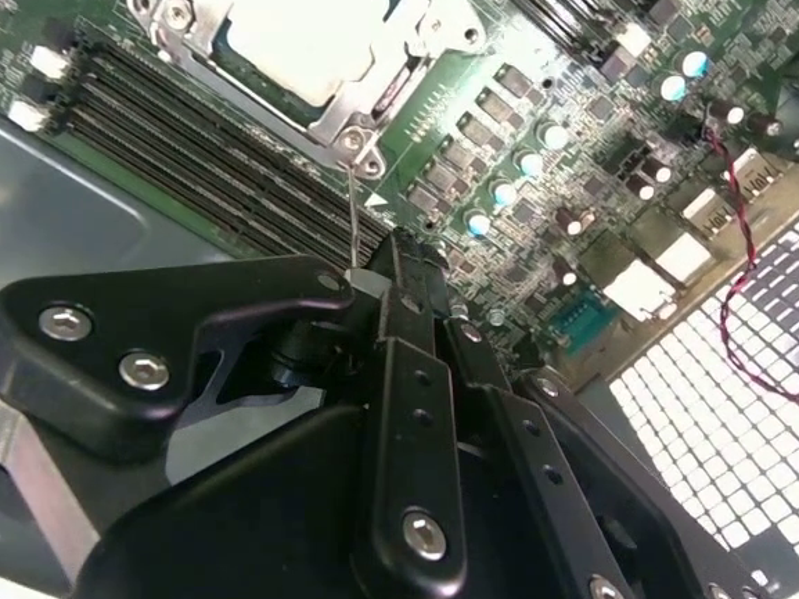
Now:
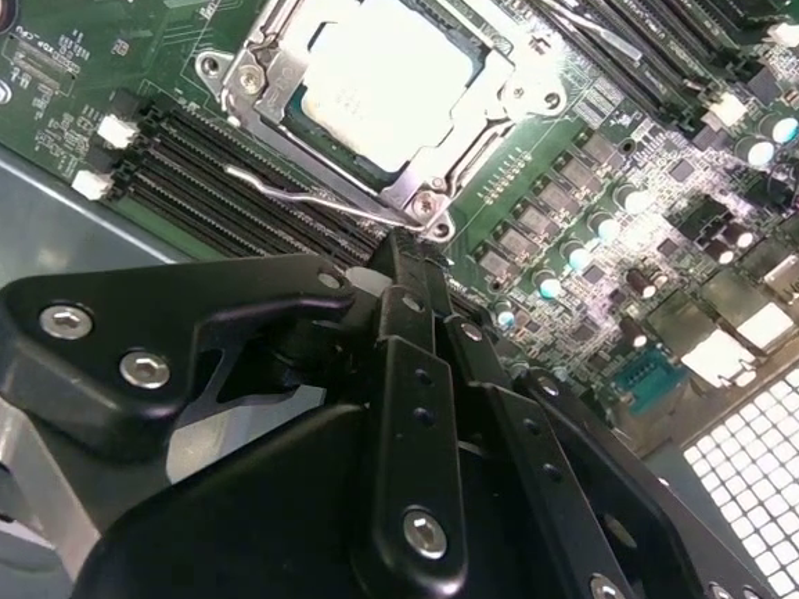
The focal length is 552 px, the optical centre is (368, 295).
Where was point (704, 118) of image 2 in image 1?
[616, 52]
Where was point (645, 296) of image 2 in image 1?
[572, 233]
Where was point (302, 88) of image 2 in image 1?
[227, 22]
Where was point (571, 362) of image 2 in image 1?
[508, 304]
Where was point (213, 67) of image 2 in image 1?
[145, 4]
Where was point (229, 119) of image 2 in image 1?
[160, 54]
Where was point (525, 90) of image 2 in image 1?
[443, 25]
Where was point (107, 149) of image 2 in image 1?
[42, 80]
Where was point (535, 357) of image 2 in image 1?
[472, 298]
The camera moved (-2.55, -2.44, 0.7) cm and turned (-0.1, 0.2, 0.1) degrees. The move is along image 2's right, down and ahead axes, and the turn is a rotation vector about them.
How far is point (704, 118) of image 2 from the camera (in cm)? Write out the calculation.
Same point in image 1: (616, 52)
Lens distortion: small
Without the rotation = (616, 52) rotated by (0.1, -0.2, -0.1) degrees = (613, 51)
Disparity in x = 613 - 704 = -91 px
Pixels from centre = 613 - 368 = 245 px
Depth = (focal length * move right - pixels from centre * move ahead) / disparity = (552 * (-2.55) - 245 * 0.7) / (-91) = (-1407.6 - 171.5) / (-91) = -1579.1 / (-91) = 17.4 cm
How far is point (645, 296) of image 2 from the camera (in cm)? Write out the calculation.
Same point in image 1: (572, 233)
Lens distortion: small
Without the rotation = (572, 233) rotated by (0.1, -0.2, -0.1) degrees = (570, 232)
Disparity in x = 570 - 645 = -75 px
Pixels from centre = 570 - 368 = 202 px
Depth = (focal length * move right - pixels from centre * move ahead) / disparity = (552 * (-2.55) - 202 * 0.7) / (-75) = (-1407.6 - 141.4) / (-75) = -1549 / (-75) = 20.7 cm
